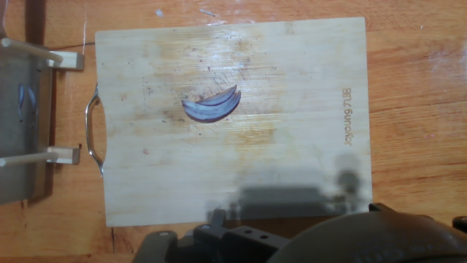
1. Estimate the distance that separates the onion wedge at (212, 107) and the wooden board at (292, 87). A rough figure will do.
10 cm.
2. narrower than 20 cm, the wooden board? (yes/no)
No.
